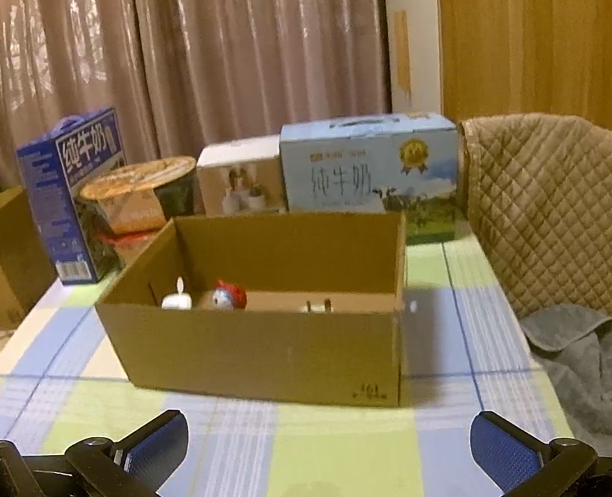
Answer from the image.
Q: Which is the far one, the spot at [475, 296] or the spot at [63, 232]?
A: It would be the spot at [63, 232].
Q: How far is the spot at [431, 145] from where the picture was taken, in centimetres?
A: Its depth is about 65.3 centimeters.
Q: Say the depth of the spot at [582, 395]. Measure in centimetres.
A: Looks like 67.5 centimeters.
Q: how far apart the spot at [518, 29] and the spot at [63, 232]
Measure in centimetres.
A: Approximately 88.6 centimeters.
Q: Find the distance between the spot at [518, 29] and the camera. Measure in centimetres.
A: Estimated at 68.0 centimeters.
